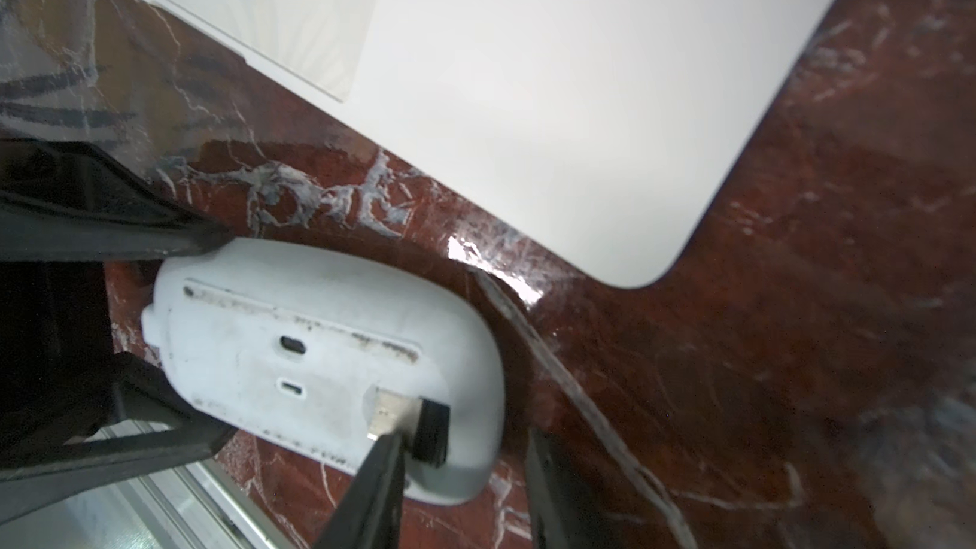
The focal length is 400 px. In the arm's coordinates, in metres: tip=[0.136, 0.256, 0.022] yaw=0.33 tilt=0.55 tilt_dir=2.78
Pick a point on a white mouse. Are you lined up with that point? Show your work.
White mouse: at (304, 361)
Spot straight below the gripper: (467, 454)
Error right in the picture ≈ -0.040 m
Error up in the picture ≈ 0.018 m
Picture right, in the arm's axes = (cos(yaw), sin(yaw)) = (cos(0.33), sin(0.33)) = (0.946, 0.324)
Picture up, in the arm's axes = (-sin(yaw), cos(yaw)) = (-0.324, 0.946)
Move = error right · picture right + error up · picture up = -0.040 · (0.946, 0.324) + 0.018 · (-0.324, 0.946) = (-0.044, 0.004) m
Goal = tip + move = (0.136, 0.256) + (-0.044, 0.004) = (0.092, 0.260) m
Length of the move = √((-0.044)² + 0.004²) = 0.044 m
Lined up (within 0.02 m)? 0.044 ≥ 0.02, so no
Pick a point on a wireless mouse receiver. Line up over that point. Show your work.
Wireless mouse receiver: at (409, 420)
Spot straight below the gripper: (467, 454)
Error right in the picture ≈ -0.012 m
Error up in the picture ≈ 0.009 m
Picture right, in the arm's axes = (cos(yaw), sin(yaw)) = (cos(0.33), sin(0.33)) = (0.946, 0.324)
Picture up, in the arm's axes = (-sin(yaw), cos(yaw)) = (-0.324, 0.946)
Move = error right · picture right + error up · picture up = -0.012 · (0.946, 0.324) + 0.009 · (-0.324, 0.946) = (-0.014, 0.005) m
Goal = tip + move = (0.136, 0.256) + (-0.014, 0.005) = (0.122, 0.261) m
Length of the move = √((-0.014)² + 0.005²) = 0.015 m
Lined up to begin with (within 0.02 m)? 0.015 < 0.02, so yes
